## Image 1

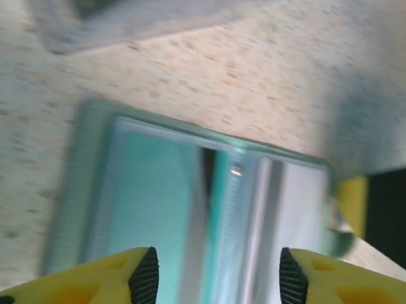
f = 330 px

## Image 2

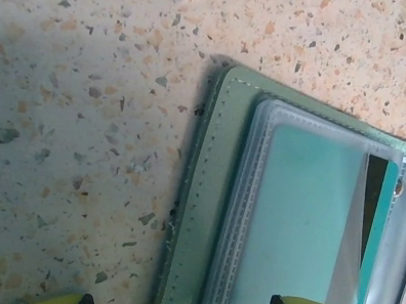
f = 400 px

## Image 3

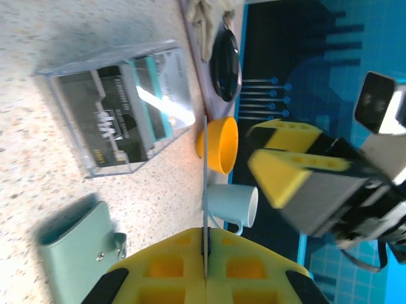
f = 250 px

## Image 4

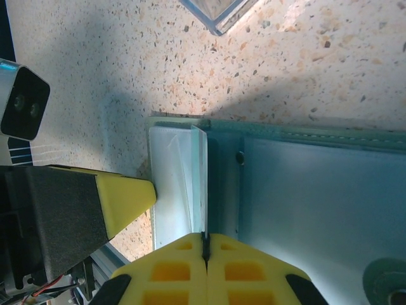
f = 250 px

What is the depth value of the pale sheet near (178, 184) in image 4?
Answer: 15.5 cm
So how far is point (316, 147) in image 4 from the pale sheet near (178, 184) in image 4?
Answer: 8.9 cm
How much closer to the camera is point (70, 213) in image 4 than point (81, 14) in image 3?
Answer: 9.5 cm
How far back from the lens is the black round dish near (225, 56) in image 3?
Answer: 52.0 cm
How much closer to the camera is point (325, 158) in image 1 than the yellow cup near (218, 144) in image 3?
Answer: 20.8 cm
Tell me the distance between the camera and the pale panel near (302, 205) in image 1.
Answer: 19.4 cm
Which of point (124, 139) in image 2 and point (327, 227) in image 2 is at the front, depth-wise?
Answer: point (124, 139) in image 2
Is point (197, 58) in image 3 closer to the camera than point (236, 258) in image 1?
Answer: no
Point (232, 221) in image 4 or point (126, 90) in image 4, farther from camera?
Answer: point (126, 90) in image 4
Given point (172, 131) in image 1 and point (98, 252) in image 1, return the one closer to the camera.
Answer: point (98, 252) in image 1
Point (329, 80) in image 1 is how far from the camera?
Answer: 21.8 cm
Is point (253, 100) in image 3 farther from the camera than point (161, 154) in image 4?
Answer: yes
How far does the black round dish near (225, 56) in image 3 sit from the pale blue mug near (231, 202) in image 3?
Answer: 30.3 cm
